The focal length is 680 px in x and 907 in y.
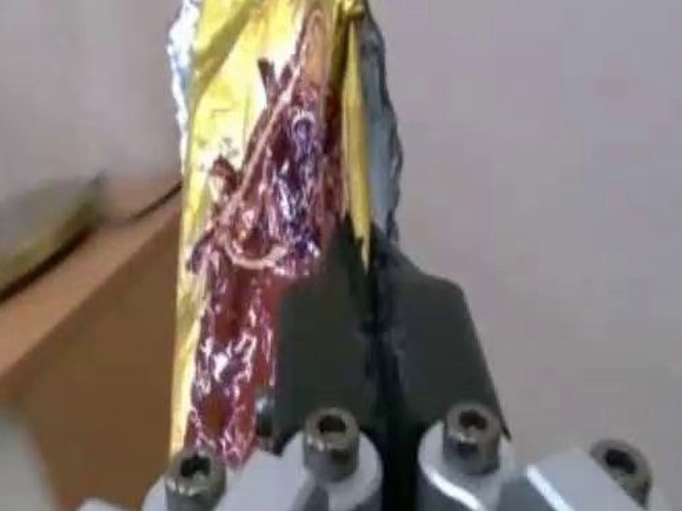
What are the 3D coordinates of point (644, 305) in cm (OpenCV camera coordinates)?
(24.9, 3.1, 57.3)

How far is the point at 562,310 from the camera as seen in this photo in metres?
0.60

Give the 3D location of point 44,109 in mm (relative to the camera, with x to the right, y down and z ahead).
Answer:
(-347, -128, 764)

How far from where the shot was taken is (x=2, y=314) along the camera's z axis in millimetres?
470

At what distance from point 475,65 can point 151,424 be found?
0.33 m

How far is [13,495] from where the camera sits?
16.25 inches

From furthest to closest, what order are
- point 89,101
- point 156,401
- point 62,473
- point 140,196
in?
point 89,101
point 140,196
point 156,401
point 62,473

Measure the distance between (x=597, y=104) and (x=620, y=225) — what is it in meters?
0.08

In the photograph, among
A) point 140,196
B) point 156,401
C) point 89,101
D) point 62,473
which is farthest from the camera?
point 89,101

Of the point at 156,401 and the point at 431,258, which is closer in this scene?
the point at 156,401

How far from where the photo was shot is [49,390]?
402 mm

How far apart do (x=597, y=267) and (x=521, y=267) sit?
0.202 ft

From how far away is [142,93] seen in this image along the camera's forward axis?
0.70m

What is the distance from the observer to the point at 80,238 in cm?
55.5

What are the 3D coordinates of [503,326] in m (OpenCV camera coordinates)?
(0.148, 0.049, 0.629)

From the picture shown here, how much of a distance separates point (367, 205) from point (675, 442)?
557 millimetres

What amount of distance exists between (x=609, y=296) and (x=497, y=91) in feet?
0.53

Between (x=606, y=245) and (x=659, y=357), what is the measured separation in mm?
87

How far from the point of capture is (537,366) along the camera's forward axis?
62.8cm

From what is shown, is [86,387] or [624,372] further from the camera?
[624,372]

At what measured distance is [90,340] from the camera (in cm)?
43.5

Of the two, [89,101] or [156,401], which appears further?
[89,101]

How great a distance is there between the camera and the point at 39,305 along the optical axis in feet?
1.49
